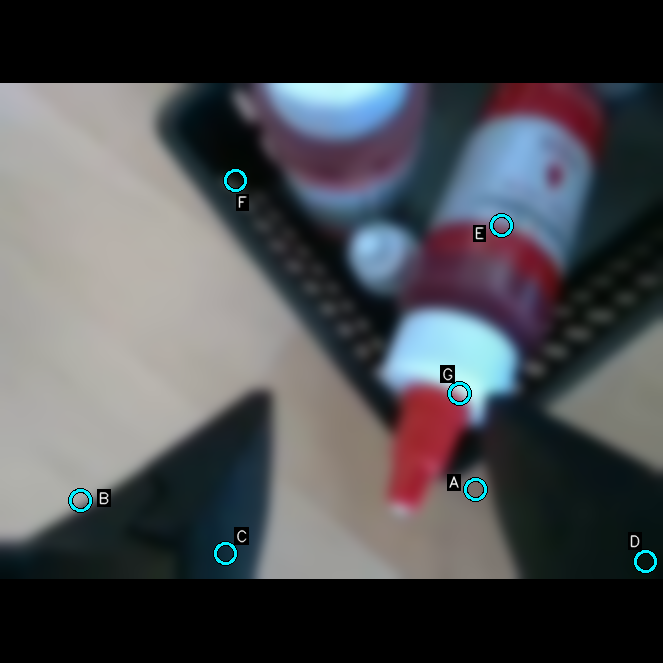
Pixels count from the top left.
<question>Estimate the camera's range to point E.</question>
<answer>Roughly 140 millimeters from the viewpoint.</answer>
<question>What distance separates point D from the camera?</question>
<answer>It's roughly 63 millimeters from the lens.</answer>
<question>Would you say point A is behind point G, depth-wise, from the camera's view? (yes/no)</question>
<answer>yes</answer>
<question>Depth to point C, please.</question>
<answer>Looks like 74 millimeters.</answer>
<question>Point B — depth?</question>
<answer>199 millimeters from the camera.</answer>
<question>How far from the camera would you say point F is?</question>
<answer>I'd say 173 millimeters.</answer>
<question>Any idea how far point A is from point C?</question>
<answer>They're about 129 millimeters apart.</answer>
